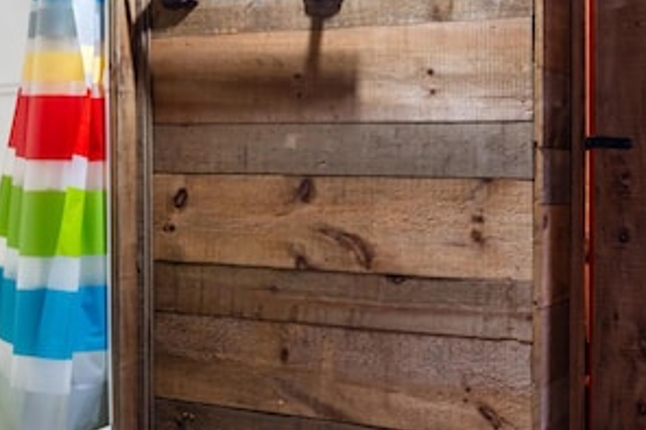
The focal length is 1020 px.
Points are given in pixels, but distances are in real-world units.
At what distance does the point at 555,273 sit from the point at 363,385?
0.48 metres

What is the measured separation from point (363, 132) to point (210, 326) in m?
0.60

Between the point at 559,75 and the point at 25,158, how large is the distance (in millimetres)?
1209

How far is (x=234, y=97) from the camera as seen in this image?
2384 mm

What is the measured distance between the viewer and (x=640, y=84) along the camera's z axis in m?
2.23

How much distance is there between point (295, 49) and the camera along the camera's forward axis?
230 cm

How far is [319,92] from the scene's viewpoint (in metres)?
2.28

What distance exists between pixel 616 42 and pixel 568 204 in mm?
376

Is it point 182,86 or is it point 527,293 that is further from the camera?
point 182,86

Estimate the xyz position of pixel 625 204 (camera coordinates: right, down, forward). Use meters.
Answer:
(0.67, -0.02, 2.26)

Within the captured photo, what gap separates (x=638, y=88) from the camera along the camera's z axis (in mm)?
2235

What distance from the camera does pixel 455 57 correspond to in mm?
2126

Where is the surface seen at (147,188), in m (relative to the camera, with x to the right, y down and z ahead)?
(-0.43, -0.06, 2.50)

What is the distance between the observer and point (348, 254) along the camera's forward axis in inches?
89.1

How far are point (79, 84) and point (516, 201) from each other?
1.02 metres

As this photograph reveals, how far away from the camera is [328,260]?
229cm

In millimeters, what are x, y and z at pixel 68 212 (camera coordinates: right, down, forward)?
(-573, -6, 2311)

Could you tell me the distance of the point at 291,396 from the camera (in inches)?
92.2

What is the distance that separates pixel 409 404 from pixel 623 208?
64 centimetres
